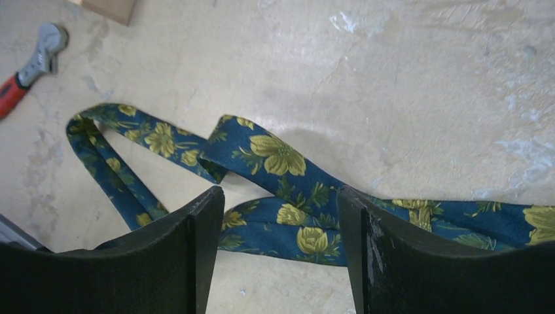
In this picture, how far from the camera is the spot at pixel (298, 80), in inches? 9.7 inches from the camera.
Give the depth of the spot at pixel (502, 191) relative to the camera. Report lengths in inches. 7.3 inches or so.
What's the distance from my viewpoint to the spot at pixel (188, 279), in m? 0.094 meters from the camera.
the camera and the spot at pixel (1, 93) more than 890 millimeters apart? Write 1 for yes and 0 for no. 0
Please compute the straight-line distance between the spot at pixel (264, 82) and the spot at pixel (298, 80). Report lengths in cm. 3.4 centimeters or so.
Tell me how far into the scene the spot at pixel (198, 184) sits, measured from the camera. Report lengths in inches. Looks like 11.7 inches.
